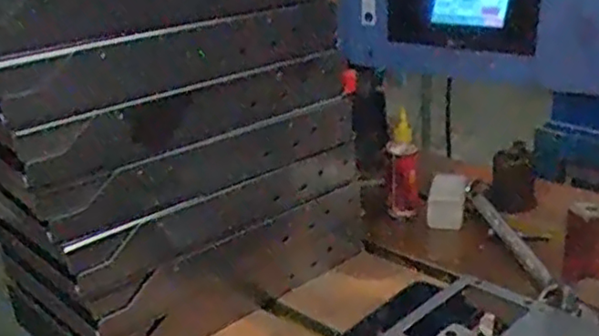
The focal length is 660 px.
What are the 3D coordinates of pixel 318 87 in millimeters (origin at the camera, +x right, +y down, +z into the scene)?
(18, -75, 616)

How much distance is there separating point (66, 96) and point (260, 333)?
268 mm

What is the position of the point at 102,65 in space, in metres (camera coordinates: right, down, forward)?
(-0.144, -0.076, 0.489)

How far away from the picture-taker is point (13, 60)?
1.424 feet

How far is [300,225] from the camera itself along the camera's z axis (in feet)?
2.114

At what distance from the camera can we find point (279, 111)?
0.596 metres

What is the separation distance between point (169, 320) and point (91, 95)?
0.203 meters

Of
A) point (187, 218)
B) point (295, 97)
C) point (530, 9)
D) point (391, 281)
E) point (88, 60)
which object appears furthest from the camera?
point (530, 9)

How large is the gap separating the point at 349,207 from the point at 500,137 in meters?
0.244

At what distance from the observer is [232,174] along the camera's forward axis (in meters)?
0.587

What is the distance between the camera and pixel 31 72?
460mm

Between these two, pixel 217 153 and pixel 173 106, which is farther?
pixel 217 153

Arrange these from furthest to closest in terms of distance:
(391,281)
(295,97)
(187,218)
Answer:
(391,281), (295,97), (187,218)

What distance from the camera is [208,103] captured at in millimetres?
531

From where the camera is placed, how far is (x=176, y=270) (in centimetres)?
55.1

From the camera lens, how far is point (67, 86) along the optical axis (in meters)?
0.524

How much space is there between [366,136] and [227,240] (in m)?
0.360

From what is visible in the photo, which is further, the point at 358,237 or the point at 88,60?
the point at 358,237

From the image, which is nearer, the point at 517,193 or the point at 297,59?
the point at 297,59

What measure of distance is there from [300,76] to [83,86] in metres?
0.186

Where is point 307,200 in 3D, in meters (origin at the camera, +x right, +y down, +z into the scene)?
(0.008, 0.032, 0.650)

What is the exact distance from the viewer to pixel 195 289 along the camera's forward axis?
57.2 centimetres

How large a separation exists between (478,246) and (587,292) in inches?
8.72
